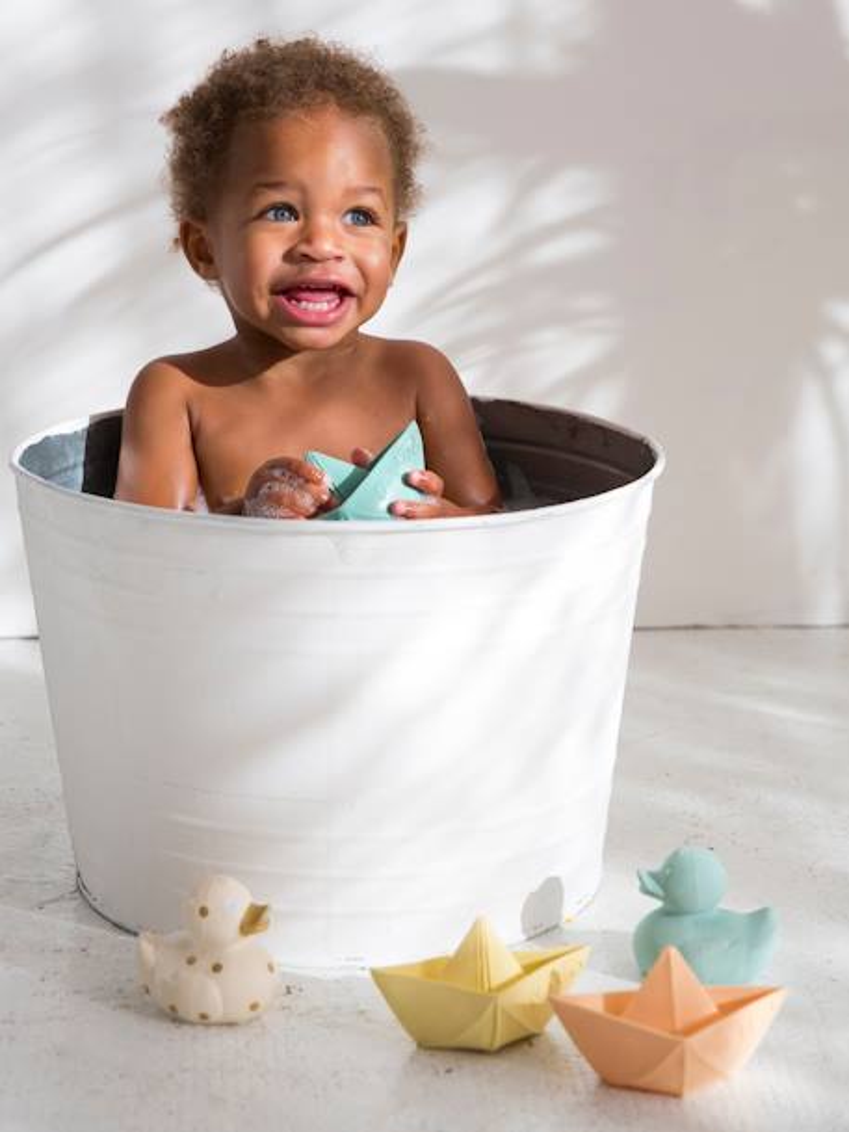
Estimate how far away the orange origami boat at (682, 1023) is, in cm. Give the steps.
Edge pixels: (592, 1070), (781, 989)
Actual size ≈ 12.6 cm
Size in the image = √((781 − 592)² + (1070 − 989)²) = 206 px
Focal length ≈ 2000 px
Depth = focal length × actual size / size in the image = 2000 × 12.6 / 206 = 122.3 cm
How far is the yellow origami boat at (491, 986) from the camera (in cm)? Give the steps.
Edge pixels: (402, 1029), (580, 945)
Actual size ≈ 12.5 cm
Size in the image = √((580 − 402)² + (1029 − 945)²) = 197 px
Depth = focal length × actual size / size in the image = 2000 × 12.5 / 197 = 126.9 cm
